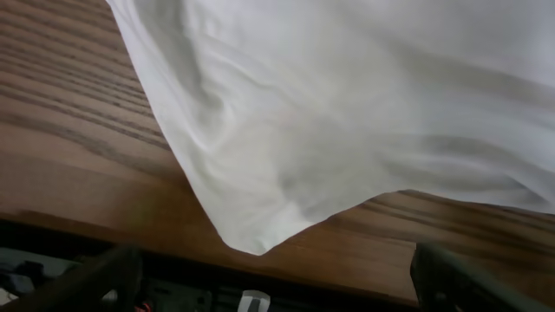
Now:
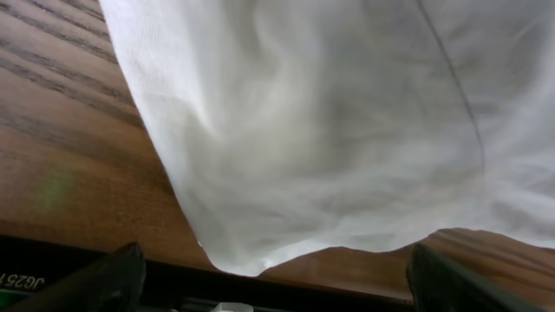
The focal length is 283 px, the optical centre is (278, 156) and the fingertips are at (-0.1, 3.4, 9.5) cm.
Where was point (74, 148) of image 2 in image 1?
[143, 169]
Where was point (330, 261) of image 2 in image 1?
[322, 249]
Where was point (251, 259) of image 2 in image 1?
[252, 243]
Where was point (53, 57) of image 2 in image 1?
[133, 121]
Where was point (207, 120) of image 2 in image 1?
[196, 138]
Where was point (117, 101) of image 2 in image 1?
[160, 138]
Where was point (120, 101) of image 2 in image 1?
[161, 137]
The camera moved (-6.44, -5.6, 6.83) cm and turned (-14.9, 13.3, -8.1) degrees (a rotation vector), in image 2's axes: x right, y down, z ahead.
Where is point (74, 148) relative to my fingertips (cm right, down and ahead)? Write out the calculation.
Same point in image 1: (143, 169)
Lens distortion: small
Without the rotation = (143, 169) rotated by (14.9, -13.3, 8.1) degrees = (49, 62)
Parallax in y = 62 - 148 = -86 px
Pixels from centre = 62 - 156 = -94 px
Depth = (focal length * move down - pixels from centre * move ahead) / parallax = (283 * (-5.6) - (-94) * 6.83) / (-86) = (-1584.8 - (-642.02)) / (-86) = -942.78 / (-86) = 11.0 cm
Right of the camera = (x - centre x) * depth / focal length = (74 - 278) * 11.0 / 283 = -7.9 cm
Down from the camera = (y - centre y) * depth / focal length = (148 - 156) * 11.0 / 283 = -0.3 cm
Offset = (right, down, depth) - fingertips = (-7.9, -0.3, 11.0) - (-0.1, 3.4, 9.5) = (-7.8, -3.7, 1.5) cm
Is that point where the fingertips would close? no
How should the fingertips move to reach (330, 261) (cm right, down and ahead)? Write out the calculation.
Same point in image 1: (322, 249)
Lens distortion: small
Without the rotation = (322, 249) rotated by (14.9, -13.3, 8.1) degrees = (247, 172)
Parallax in y = 172 - 261 = -89 px
Pixels from centre = 172 - 156 = 16 px
Depth = (focal length * move down - pixels from centre * move ahead) / parallax = (283 * (-5.6) - 16 * 6.83) / (-89) = (-1584.8 - 109.28) / (-89) = -1694.08 / (-89) = 19.0 cm
Right of the camera = (x - centre x) * depth / focal length = (330 - 278) * 19.0 / 283 = 3.5 cm
Down from the camera = (y - centre y) * depth / focal length = (261 - 156) * 19.0 / 283 = 7.0 cm
Offset = (right, down, depth) - fingertips = (3.5, 7.0, 19.0) - (-0.1, 3.4, 9.5) = (3.6, 3.6, 9.5) cm
Is that point where the fingertips would close? no
